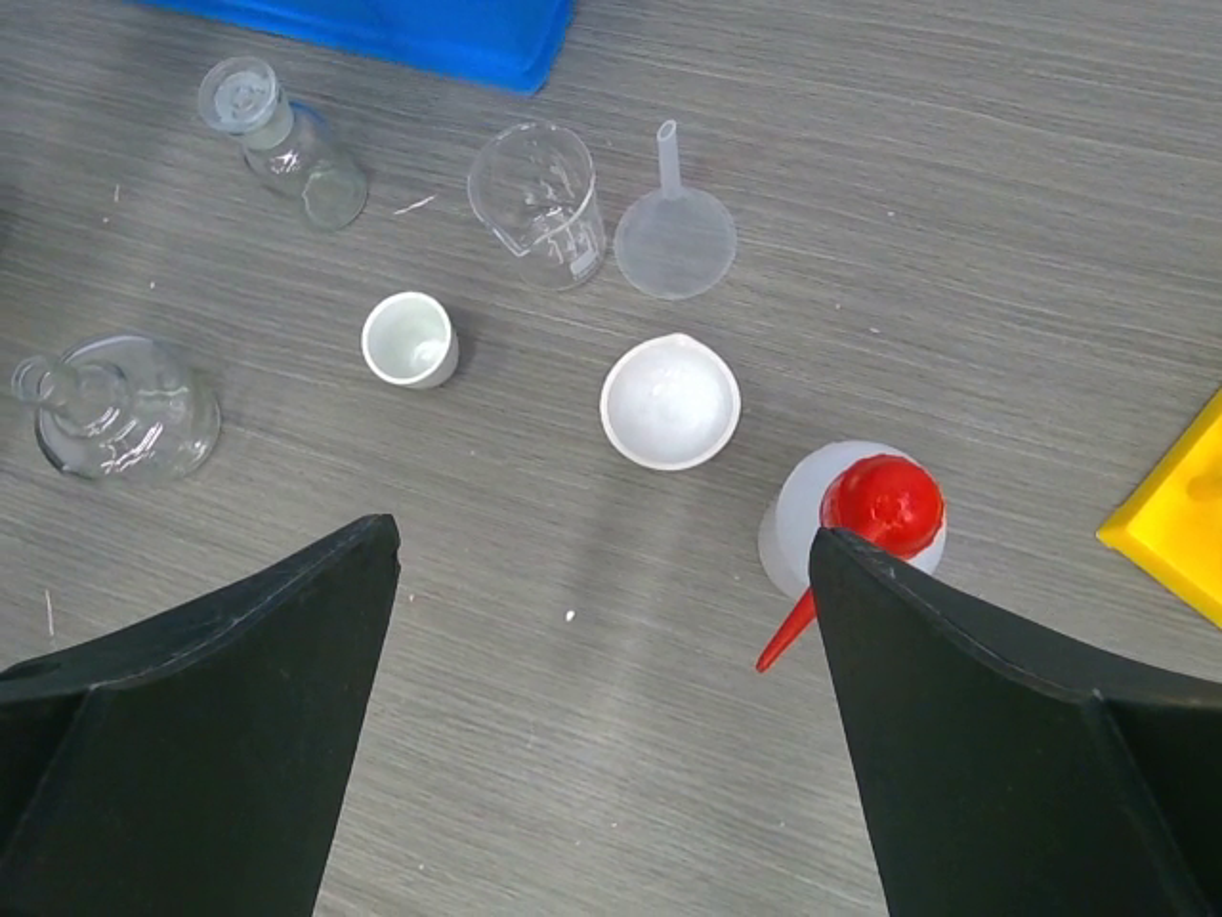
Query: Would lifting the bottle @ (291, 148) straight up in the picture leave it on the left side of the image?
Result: yes
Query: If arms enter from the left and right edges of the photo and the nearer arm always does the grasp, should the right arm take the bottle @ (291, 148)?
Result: no
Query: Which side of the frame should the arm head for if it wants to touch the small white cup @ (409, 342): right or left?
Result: left
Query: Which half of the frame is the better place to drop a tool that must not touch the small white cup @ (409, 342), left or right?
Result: right
